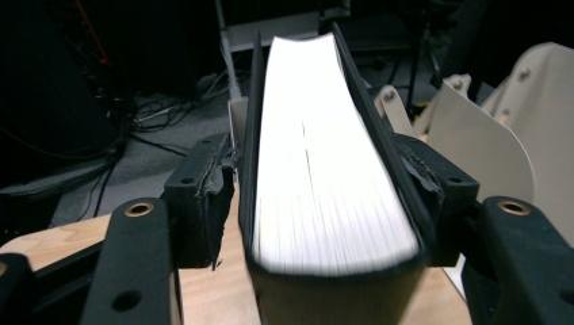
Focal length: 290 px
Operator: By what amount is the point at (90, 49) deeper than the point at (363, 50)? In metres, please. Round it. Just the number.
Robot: 0.2
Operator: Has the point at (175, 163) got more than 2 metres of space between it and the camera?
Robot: No.
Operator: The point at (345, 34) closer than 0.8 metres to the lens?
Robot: No.
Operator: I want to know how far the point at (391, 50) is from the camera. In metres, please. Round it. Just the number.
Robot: 1.3
